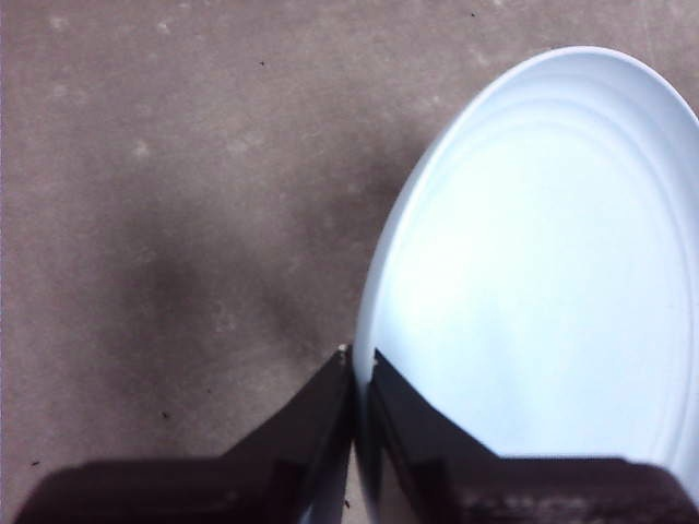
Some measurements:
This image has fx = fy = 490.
### What distance separates the spot at (469, 33) from the camera?
50.2 centimeters

### What distance separates the spot at (630, 401) from the camera?
20.7 centimeters

### What distance separates the spot at (288, 36) from the camera?
45.7 centimeters

### What distance separates the spot at (592, 119) from the camera?
18.2 centimeters

### What distance separates the spot at (419, 383) from the camera?
15.3 centimeters

### What distance separates the spot at (418, 257) from the camera?
15.3 centimeters

### Find the depth of the spot at (543, 428).
18.3 centimeters

